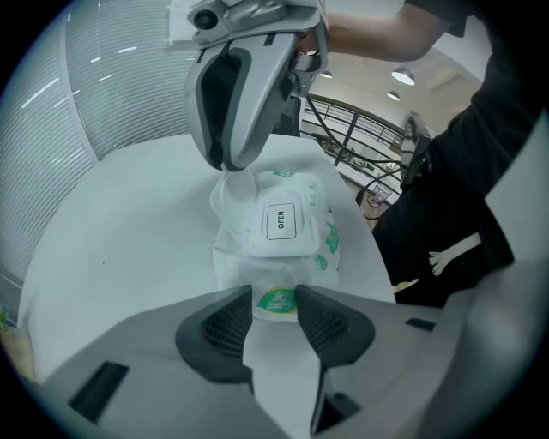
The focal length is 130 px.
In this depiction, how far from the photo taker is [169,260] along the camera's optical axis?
129 millimetres

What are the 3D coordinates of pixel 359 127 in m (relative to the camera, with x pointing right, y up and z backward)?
(1.247, 1.365, -1.455)

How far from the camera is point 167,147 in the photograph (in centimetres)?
32.7

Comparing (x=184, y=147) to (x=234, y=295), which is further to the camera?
(x=184, y=147)

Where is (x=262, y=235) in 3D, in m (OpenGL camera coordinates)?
(-0.012, -0.014, -0.121)

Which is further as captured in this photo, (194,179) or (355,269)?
(194,179)

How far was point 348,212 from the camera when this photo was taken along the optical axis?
0.215 metres

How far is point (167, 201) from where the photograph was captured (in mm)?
184

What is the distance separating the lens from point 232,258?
0.112 m

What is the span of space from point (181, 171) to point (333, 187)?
0.333 m

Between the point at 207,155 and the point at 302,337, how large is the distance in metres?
0.185

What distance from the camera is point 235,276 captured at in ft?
0.355

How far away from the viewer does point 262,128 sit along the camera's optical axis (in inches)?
2.92

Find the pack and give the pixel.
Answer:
[327, 215]

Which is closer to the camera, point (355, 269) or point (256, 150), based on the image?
point (256, 150)

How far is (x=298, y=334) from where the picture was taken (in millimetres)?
103

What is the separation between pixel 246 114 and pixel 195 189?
19.1 centimetres

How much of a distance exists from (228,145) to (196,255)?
0.420 feet
